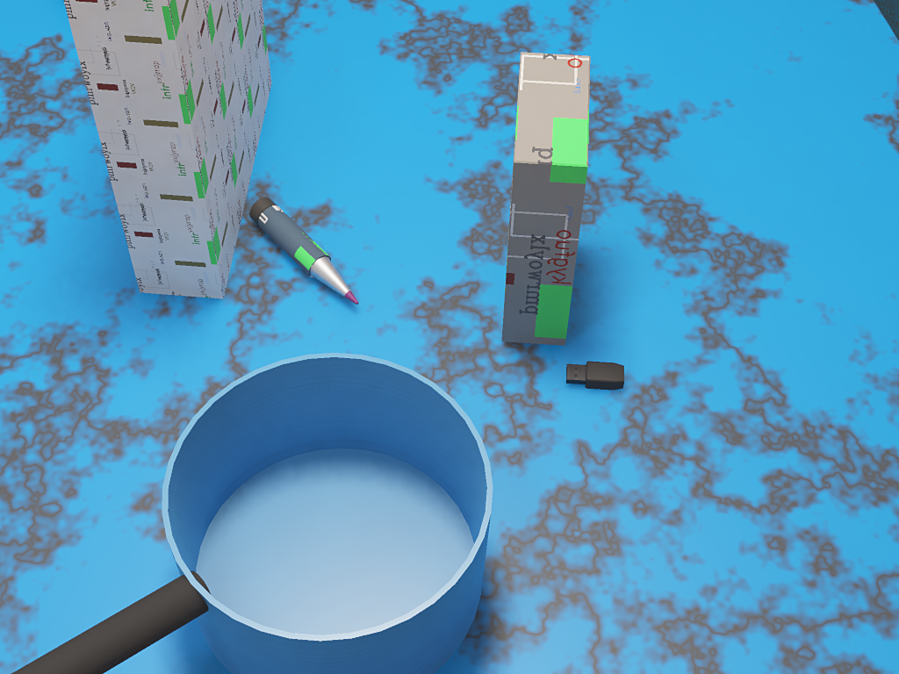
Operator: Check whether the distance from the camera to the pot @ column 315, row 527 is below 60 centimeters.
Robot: Nope.
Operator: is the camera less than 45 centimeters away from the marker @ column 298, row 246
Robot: Nope.
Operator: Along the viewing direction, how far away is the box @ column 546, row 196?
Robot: 81.6 centimeters.
